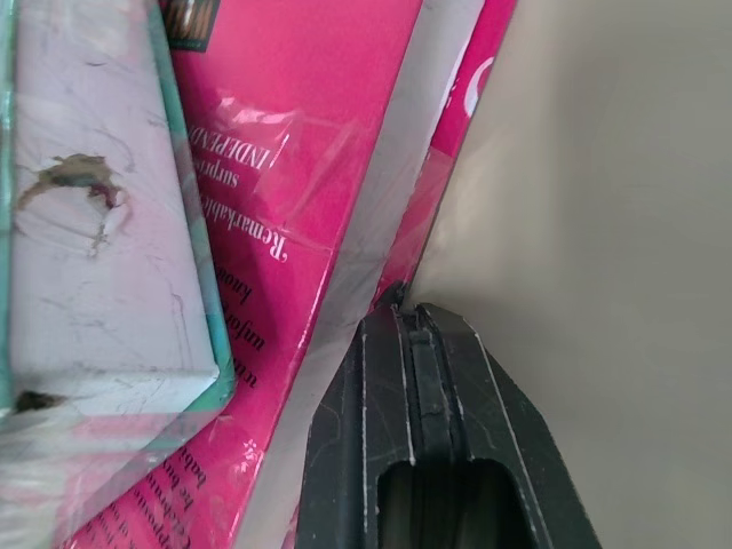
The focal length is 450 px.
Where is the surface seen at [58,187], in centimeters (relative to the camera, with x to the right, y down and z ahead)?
(-5.0, -1.4, 7.4)

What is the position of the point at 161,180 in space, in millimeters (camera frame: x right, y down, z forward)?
(-38, -18, 85)

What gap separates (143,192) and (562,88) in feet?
0.275

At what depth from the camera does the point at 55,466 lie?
3.06 inches

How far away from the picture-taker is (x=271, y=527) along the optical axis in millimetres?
96

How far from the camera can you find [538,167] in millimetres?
92

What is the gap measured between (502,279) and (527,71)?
4.4cm

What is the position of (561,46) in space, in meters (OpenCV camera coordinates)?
(0.041, -0.047, 0.091)

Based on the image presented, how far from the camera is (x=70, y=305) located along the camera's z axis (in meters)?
0.064

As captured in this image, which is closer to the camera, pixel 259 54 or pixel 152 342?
pixel 152 342

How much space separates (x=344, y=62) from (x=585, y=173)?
1.99 inches

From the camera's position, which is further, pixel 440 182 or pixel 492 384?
pixel 440 182

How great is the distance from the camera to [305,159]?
0.282ft

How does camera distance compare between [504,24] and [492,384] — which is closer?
[492,384]

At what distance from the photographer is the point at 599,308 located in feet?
0.277

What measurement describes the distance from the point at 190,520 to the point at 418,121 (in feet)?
0.317

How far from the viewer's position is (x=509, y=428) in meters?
0.061

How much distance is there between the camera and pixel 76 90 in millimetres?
82

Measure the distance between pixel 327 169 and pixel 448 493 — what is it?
0.056 metres

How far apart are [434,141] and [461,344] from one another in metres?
0.042

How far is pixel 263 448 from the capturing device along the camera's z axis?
0.085 m
